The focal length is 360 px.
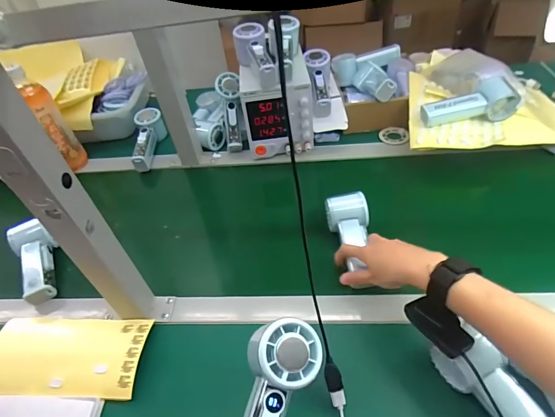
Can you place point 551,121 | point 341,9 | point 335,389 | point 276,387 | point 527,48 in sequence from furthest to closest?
point 341,9 → point 527,48 → point 551,121 → point 335,389 → point 276,387

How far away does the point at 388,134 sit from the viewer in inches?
29.95

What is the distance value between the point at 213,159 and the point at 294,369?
53.5 centimetres

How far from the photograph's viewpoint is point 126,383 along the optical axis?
44.2cm

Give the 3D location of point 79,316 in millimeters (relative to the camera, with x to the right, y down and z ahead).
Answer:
(-285, 156, 525)

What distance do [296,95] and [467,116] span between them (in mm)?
302

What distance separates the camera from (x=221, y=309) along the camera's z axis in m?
0.54

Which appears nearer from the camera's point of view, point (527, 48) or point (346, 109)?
point (346, 109)

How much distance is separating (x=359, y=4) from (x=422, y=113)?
214.7 centimetres

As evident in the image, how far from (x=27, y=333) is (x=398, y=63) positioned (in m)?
0.86

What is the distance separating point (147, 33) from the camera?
1.874ft

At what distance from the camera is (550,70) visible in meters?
0.93

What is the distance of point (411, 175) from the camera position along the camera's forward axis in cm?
79.8

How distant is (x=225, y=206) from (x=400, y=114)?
1.433ft

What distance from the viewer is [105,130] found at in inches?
32.03

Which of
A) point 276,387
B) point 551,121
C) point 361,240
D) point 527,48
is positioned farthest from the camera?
point 527,48

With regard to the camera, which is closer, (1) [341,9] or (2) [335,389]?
(2) [335,389]

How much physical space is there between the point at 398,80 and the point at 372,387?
2.049 ft

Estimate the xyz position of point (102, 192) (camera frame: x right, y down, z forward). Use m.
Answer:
(-0.429, -0.040, 0.893)

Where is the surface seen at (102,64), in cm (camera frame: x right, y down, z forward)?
(-42.5, -35.0, 88.8)

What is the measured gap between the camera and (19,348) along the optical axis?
48.8 cm

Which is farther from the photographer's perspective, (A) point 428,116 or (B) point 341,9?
(B) point 341,9

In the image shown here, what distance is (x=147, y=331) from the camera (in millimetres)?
483
